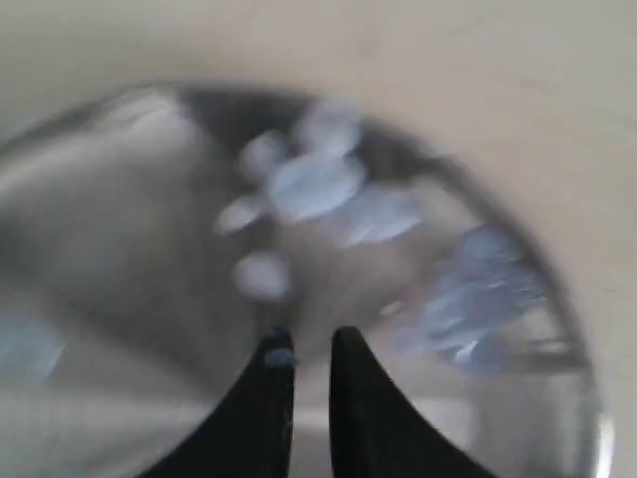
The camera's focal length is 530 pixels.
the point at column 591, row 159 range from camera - 6 inches
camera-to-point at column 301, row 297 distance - 6 inches
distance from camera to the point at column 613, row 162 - 6 inches
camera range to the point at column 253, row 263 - 6 inches
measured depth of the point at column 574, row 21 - 6 inches
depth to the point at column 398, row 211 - 6 inches
